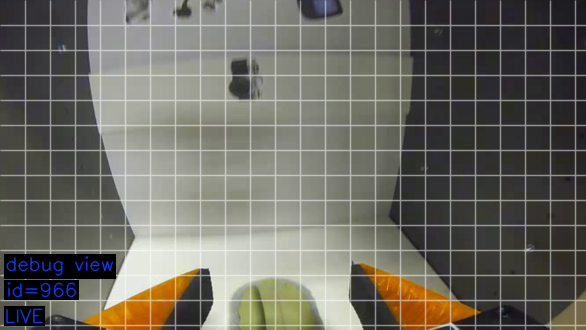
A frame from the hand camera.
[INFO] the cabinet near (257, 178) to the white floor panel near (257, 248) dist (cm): 8.6
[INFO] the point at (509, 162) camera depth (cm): 16.9
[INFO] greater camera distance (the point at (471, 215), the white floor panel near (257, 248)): white floor panel near (257, 248)
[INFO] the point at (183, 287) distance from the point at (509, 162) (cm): 22.7
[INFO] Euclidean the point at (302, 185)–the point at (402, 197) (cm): 12.3
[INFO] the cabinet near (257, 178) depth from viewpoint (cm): 29.6
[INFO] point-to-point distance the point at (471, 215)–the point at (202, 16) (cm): 31.4
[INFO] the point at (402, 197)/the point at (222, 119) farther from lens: point at (402, 197)
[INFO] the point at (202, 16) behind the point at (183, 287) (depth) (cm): 10.1
